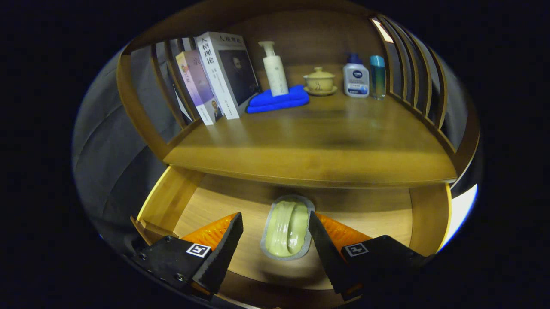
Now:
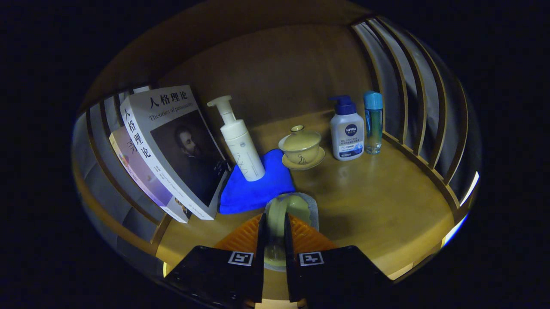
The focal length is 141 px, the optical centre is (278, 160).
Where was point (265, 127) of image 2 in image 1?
[294, 68]
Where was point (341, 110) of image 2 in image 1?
[350, 60]
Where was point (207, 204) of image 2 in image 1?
[239, 104]
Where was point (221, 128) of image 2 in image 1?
[264, 59]
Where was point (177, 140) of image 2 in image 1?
[231, 60]
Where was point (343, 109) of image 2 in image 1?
[352, 60]
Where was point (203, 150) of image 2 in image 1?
[245, 73]
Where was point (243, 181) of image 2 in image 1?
[270, 95]
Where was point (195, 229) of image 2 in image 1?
[220, 125]
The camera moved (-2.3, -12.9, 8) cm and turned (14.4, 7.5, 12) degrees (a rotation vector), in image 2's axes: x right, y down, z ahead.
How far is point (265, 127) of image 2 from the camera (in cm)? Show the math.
Match in image 1: (294, 68)
Lens distortion: too large to triangulate
Depth by eye ≈ 30.6 cm
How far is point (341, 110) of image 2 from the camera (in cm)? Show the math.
Match in image 1: (350, 60)
Lens distortion: too large to triangulate
Depth by eye ≈ 19.8 cm
